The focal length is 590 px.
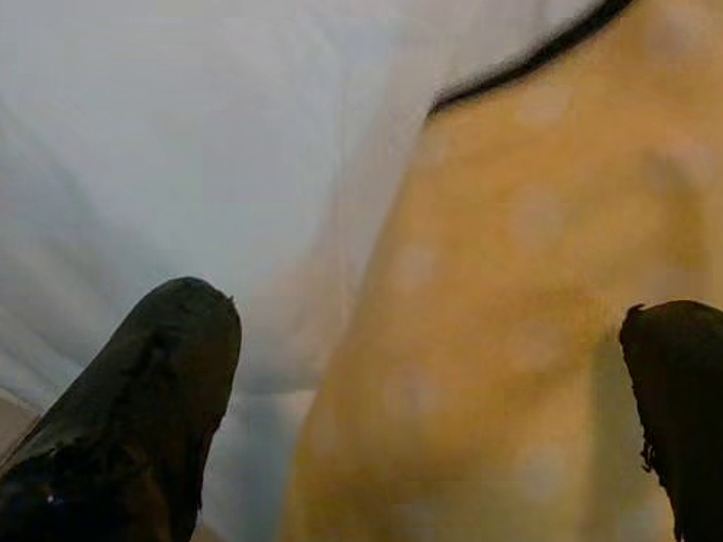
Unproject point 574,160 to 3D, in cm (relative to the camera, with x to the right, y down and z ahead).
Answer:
(4.4, -2.3, 11.9)

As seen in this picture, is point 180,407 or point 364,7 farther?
point 364,7

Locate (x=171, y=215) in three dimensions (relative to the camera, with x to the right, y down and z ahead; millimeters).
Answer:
(-52, -15, 163)

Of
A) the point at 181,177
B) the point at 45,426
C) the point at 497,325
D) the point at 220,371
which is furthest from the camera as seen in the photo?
the point at 181,177

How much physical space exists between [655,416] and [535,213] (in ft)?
0.15

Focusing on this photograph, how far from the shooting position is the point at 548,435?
0.356ft

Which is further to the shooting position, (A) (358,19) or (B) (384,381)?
(A) (358,19)

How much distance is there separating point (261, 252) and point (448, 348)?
2.58 inches

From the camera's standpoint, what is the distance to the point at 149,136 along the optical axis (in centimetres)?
16.3

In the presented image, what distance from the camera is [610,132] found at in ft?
0.39

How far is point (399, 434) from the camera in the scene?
119mm

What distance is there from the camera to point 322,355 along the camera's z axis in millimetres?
161

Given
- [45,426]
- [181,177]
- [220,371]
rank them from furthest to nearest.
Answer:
1. [181,177]
2. [220,371]
3. [45,426]

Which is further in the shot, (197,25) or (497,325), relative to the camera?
(197,25)

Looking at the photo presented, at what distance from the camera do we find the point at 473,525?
4.35 inches

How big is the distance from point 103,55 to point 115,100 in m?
0.01

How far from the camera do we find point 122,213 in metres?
0.16

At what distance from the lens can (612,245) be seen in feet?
0.37

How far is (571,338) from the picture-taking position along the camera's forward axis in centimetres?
11.3

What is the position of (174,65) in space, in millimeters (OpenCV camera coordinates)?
(-52, -57, 166)

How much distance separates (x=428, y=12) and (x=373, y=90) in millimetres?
33
